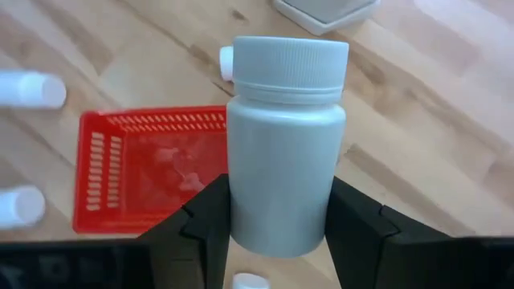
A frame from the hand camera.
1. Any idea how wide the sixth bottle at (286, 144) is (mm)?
Maybe 36 mm.
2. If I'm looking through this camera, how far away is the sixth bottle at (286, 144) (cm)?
Roughly 7.5 cm from the viewpoint.
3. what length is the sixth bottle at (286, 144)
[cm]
Roughly 6.7 cm.
